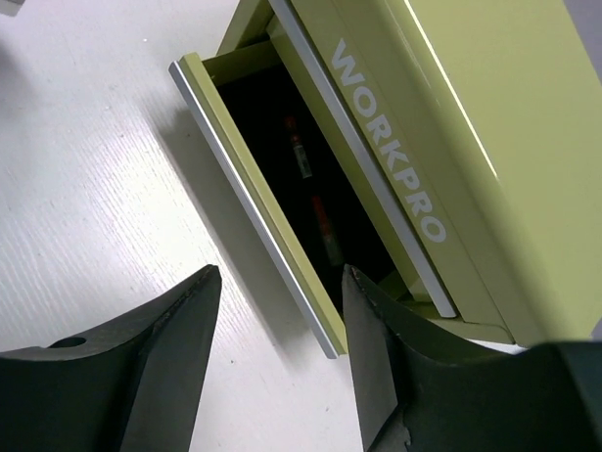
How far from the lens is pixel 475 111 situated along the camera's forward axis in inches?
7.58

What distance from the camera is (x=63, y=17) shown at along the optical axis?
30.6 cm

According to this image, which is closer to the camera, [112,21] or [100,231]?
[100,231]

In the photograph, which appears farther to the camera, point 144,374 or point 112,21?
point 112,21

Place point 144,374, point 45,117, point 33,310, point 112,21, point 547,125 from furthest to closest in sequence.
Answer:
point 112,21 > point 45,117 > point 33,310 > point 547,125 > point 144,374

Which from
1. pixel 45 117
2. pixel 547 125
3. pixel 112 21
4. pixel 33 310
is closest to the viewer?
pixel 547 125

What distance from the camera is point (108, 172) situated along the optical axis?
11.95 inches

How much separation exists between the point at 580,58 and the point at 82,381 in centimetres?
30.5

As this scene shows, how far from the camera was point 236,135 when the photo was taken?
0.268m

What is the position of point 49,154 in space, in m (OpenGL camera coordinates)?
(-0.191, 0.055, -0.287)

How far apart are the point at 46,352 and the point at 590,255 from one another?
0.835 ft

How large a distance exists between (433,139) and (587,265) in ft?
0.371

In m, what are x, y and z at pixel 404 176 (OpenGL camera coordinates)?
(0.061, 0.029, -0.226)

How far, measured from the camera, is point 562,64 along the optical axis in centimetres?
23.0

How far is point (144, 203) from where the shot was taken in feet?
1.023

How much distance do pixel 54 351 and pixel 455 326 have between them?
24.4 cm

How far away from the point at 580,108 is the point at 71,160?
35.2 centimetres

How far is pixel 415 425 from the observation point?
2.63 inches

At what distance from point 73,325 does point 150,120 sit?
0.569ft

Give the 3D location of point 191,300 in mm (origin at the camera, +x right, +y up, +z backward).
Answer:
(-32, -22, -110)

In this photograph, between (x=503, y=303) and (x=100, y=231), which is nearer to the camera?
(x=503, y=303)

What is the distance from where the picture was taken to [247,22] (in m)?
0.268

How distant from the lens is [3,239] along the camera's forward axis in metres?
0.267
